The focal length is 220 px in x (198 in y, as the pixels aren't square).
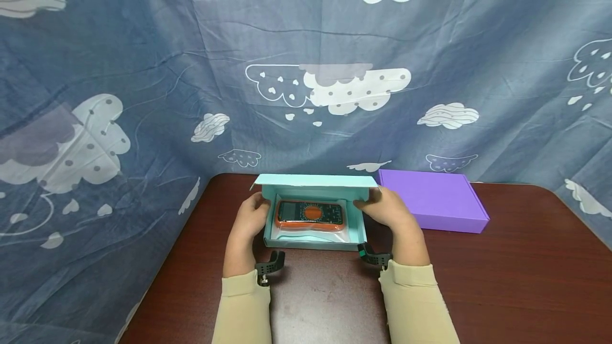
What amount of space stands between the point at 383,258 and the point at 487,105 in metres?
0.45

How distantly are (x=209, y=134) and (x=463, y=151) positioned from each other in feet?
2.15

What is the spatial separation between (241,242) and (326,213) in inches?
9.48

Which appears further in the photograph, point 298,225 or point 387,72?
point 298,225

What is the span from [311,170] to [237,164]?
24.6 centimetres

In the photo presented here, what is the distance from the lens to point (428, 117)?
55.3 cm

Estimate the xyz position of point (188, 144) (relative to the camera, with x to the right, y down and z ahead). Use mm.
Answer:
(-266, -78, 551)

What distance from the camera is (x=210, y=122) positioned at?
0.56 m

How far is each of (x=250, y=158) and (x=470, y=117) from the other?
23.01 inches

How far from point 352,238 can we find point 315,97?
14.64 inches

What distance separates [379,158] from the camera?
0.65 metres

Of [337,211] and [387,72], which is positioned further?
[337,211]

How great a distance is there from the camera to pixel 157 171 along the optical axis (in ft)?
1.47

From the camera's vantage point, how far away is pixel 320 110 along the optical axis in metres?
0.49

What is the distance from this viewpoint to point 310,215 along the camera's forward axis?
55.2 cm

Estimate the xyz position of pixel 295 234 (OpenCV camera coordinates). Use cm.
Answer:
(0.0, 16.8, 53.9)

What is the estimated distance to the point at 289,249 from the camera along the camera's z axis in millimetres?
529

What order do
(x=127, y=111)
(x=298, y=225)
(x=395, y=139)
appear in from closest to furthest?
(x=127, y=111) < (x=298, y=225) < (x=395, y=139)

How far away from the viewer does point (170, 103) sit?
42.5 cm

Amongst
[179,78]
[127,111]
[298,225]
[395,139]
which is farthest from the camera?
[395,139]

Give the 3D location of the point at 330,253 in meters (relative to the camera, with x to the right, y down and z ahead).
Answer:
(0.080, 0.211, 0.517)

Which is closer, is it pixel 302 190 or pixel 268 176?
pixel 268 176

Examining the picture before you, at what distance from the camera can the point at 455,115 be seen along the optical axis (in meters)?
0.54
